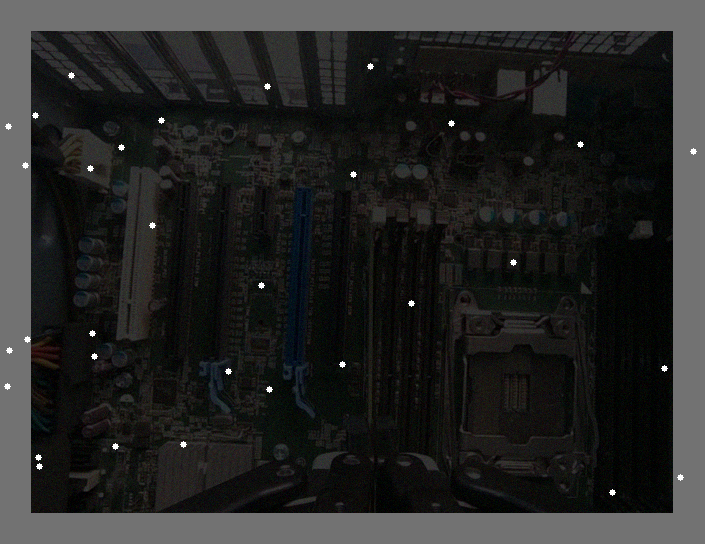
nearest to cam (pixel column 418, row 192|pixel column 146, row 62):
Pixel column 146, row 62.
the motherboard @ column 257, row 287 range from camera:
211 mm.
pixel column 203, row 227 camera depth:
212 mm.
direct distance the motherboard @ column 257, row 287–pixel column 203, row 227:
44 mm.
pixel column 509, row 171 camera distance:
219 mm.
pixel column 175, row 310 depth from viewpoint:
200 mm.
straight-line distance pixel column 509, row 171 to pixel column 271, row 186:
131 mm.
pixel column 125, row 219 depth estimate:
209 mm.
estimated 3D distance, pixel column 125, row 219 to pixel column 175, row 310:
58 mm.
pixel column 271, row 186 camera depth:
205 mm.
